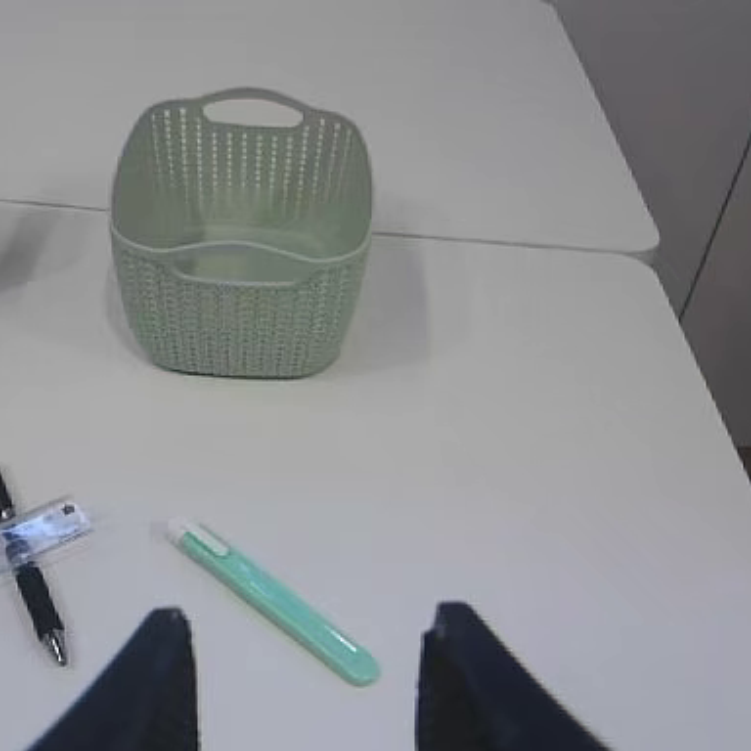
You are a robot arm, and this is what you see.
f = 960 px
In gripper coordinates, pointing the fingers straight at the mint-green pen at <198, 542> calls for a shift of 46mm left and 169mm down.
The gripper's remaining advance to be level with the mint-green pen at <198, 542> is 305mm.
